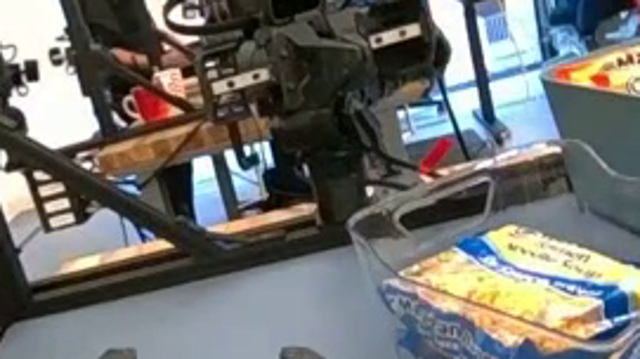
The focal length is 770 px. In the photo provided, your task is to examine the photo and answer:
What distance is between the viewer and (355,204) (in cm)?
72.3

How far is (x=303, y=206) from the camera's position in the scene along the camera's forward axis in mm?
772

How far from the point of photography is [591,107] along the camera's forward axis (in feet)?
2.067

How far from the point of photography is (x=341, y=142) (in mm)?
718

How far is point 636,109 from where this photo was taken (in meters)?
0.563

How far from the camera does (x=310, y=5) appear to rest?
60.4 centimetres

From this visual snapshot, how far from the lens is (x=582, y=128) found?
655 mm

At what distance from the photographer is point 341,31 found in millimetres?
625

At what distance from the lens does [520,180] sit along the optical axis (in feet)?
2.331
